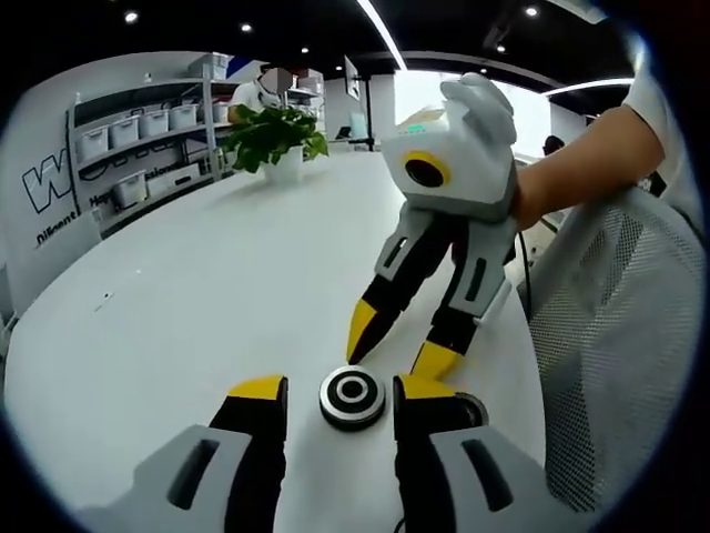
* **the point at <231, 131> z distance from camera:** 23.5 in.
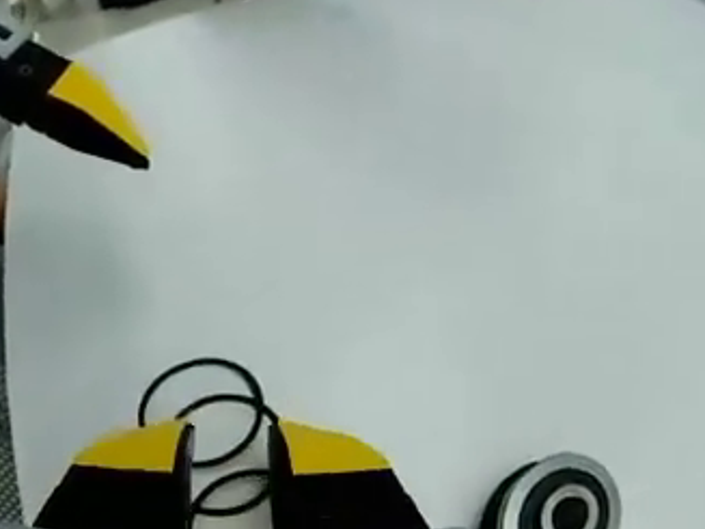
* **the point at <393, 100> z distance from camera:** 11.2 in.
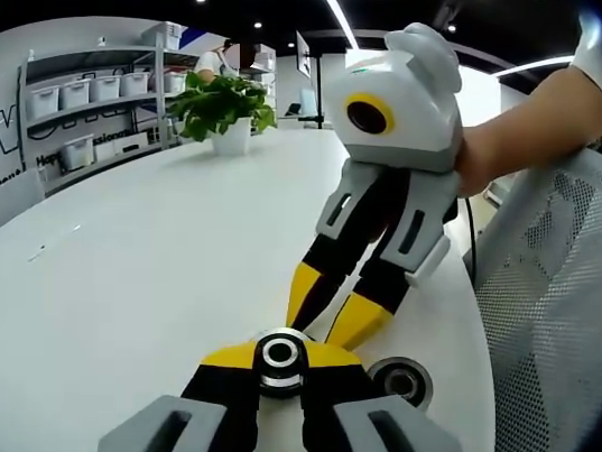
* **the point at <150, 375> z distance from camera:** 4.2 in.
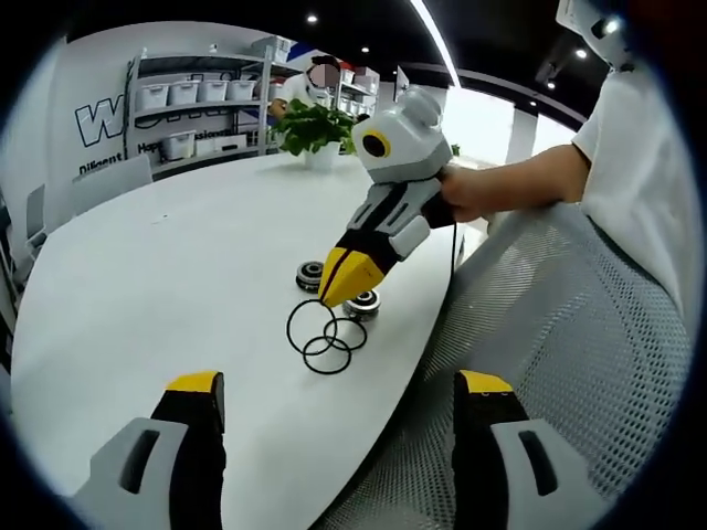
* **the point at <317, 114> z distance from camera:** 29.6 in.
